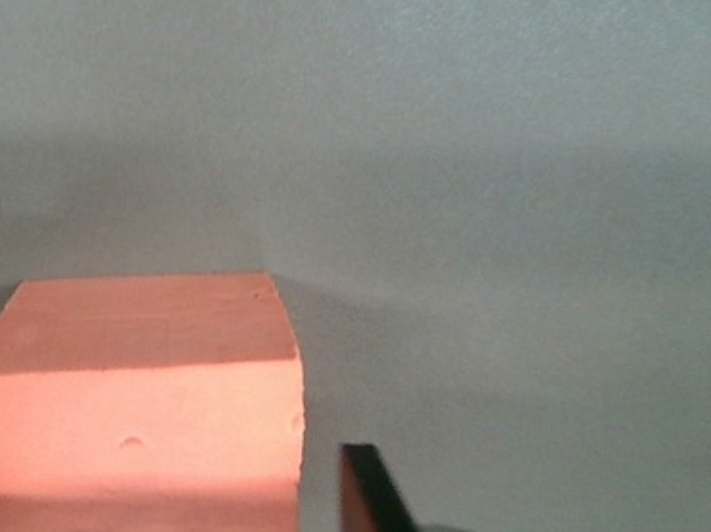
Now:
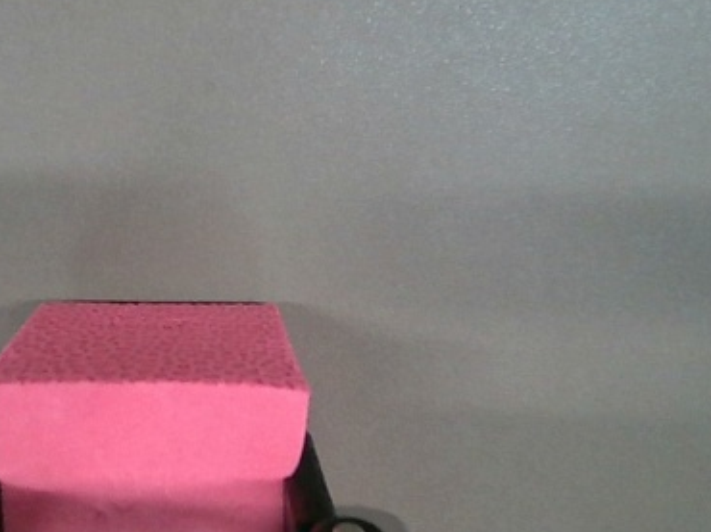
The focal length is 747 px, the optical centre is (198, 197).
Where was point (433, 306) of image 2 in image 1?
[406, 25]
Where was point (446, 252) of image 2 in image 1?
out of view
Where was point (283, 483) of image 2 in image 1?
on the gripper
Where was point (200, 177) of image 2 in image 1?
out of view
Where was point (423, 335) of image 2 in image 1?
[395, 58]
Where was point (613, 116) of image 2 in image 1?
out of view
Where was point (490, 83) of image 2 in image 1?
out of view
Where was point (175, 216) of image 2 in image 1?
out of view
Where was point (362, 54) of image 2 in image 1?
out of view
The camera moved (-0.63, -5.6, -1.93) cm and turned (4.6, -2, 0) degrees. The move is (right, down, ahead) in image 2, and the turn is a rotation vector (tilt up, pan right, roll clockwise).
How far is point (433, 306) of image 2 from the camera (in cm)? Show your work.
Match in image 1: (406, 25)
Lens distortion: small
Without the rotation = (406, 25) rotated by (-4.6, 2, 0) degrees = (431, 86)
Disparity in y = 86 − 306 = -220 px
Pixels from centre = 86 − 197 = -111 px
Depth = (focal length × move down − pixels from centre × move ahead) ÷ disparity = (747 × (-5.6) − (-111) × (-1.93)) ÷ (-220) = (-4183.2 − 214.23) ÷ (-220) = -4397.43 ÷ (-220) = 20.0 cm
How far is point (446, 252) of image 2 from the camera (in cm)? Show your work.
Match in image 1: out of view, so can't triangulate
Depth ≈ 19.6 cm
